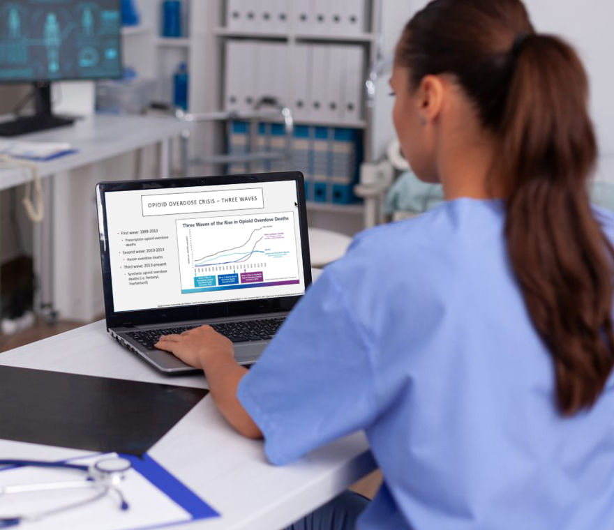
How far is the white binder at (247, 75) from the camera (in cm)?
417.6
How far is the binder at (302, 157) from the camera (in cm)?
422.3
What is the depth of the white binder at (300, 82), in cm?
412.5
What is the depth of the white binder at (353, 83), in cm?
405.9
